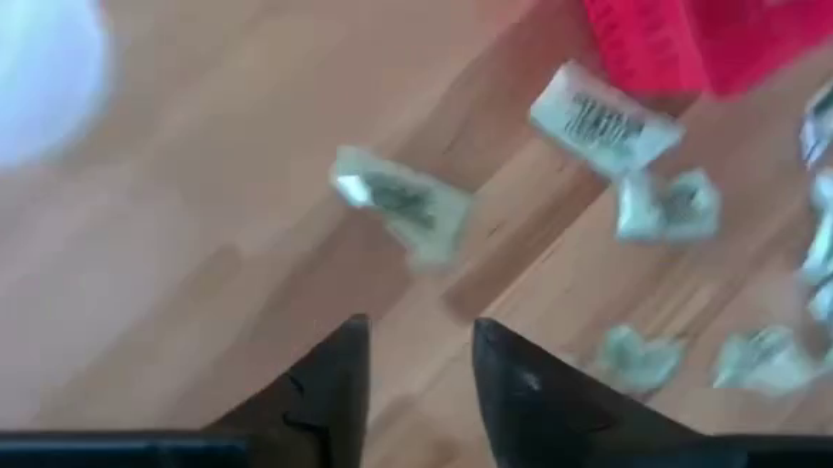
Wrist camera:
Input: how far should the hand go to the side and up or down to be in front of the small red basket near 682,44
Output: 9.6 centimeters right, 7.2 centimeters up
